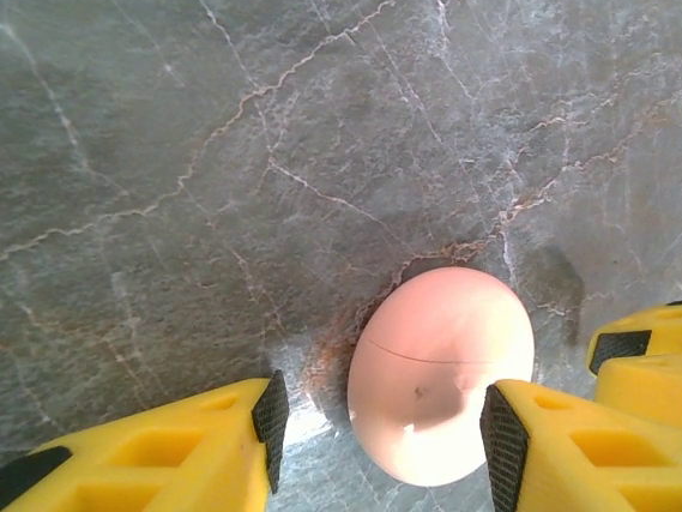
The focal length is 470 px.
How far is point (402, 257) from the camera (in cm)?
11.1
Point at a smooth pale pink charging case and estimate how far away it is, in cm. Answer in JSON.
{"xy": [451, 332], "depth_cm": 10.0}
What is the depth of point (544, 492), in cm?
6.2
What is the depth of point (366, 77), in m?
0.10
